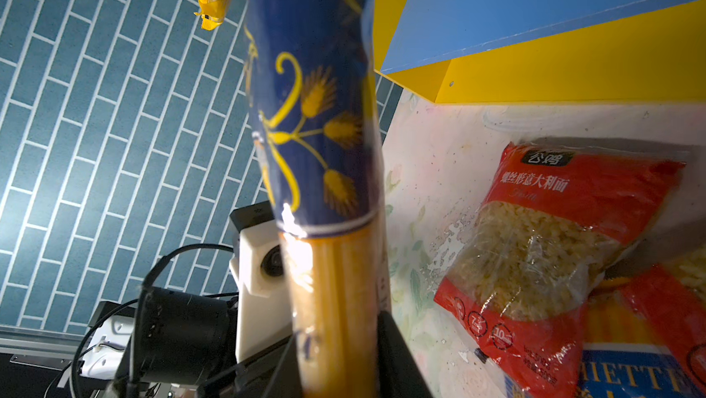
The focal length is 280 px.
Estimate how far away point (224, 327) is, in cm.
19.6
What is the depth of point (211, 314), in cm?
19.7
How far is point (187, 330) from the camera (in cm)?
18.3
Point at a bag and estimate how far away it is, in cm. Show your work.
Position in the image: (571, 204)
Edges: (495, 362), (599, 149)
Size in the image = sqrt((599 - 495)**2 + (362 - 149)**2) = 237 px
Actual size ~ 20.9 cm
Distance from the camera = focal length * actual size / size in the image = 280 * 20.9 / 237 = 24.7 cm
